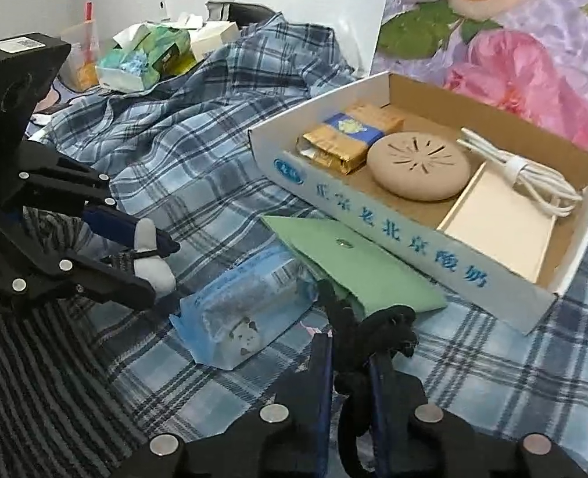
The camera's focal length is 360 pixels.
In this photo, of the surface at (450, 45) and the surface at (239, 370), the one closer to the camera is the surface at (239, 370).
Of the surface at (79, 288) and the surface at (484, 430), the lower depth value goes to the surface at (484, 430).
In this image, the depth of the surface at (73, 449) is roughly twelve centimetres.
